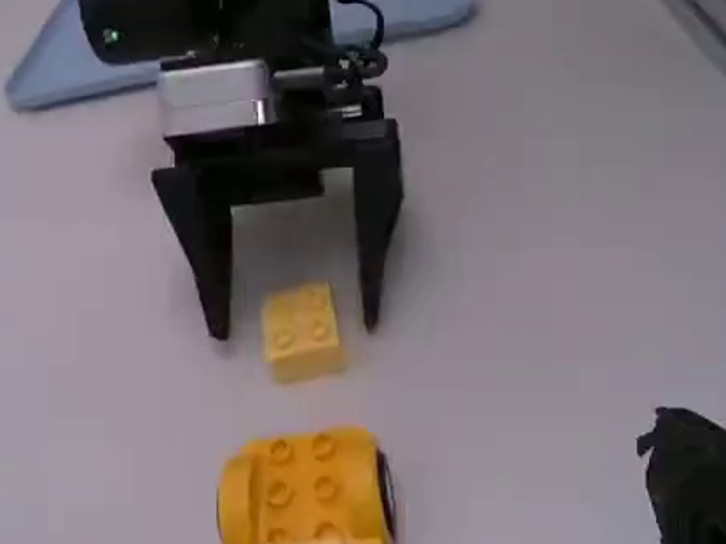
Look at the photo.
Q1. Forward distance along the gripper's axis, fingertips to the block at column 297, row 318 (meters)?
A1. 0.175m or so.

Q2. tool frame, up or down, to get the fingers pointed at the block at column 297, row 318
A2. It's down.

